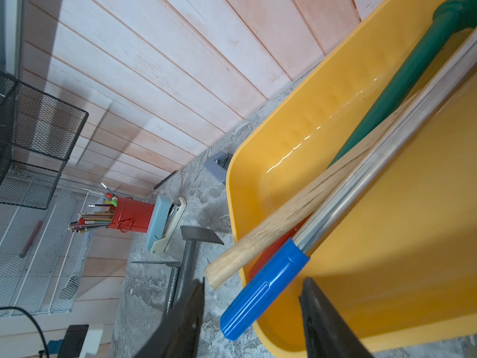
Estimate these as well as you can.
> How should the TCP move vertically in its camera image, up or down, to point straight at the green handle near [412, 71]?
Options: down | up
up
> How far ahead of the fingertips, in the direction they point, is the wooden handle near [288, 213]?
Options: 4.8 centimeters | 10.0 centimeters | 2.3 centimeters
10.0 centimeters
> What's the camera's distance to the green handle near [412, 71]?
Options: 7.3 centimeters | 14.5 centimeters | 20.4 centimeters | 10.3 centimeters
20.4 centimeters
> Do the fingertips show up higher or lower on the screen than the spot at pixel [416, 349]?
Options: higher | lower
higher
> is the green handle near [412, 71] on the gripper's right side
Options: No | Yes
Yes
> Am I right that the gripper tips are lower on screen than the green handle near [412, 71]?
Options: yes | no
yes
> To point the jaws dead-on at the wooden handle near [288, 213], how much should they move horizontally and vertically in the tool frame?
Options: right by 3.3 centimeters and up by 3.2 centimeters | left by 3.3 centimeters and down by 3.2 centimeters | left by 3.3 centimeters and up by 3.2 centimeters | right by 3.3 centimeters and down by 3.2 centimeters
right by 3.3 centimeters and down by 3.2 centimeters
